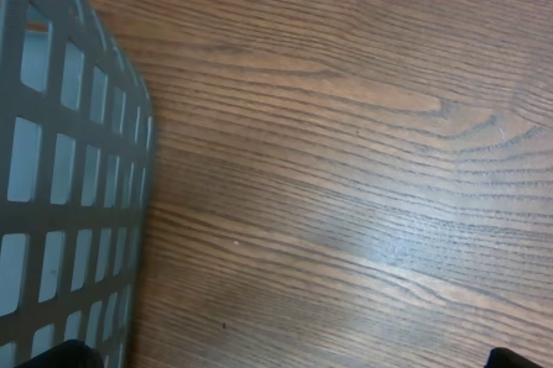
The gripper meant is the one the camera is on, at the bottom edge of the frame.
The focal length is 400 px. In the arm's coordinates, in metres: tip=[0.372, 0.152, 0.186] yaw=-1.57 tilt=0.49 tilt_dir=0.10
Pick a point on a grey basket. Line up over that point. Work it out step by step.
Grey basket: pixel (15, 85)
Where the gripper would land: (300, 278)
Gap right in the picture ≈ -0.084 m
Gap up in the picture ≈ 0.076 m
Picture right, in the arm's axes = (cos(yaw), sin(yaw)) = (cos(-1.57), sin(-1.57)) = (0.001, -1.000)
Picture up, in the arm's axes = (-sin(yaw), cos(yaw)) = (1.000, 0.001)
Move = gap right × picture right + gap up × picture up = -0.084 × (0.001, -1.000) + 0.076 × (1.000, 0.001) = (0.076, 0.084) m
Target = tip + move = (0.372, 0.152) + (0.076, 0.084) = (0.448, 0.236) m
Distance to move = √(0.076² + 0.084²) = 0.113 m
Lined up before moving (within 0.02 m)? 0.113 ≥ 0.02, so no
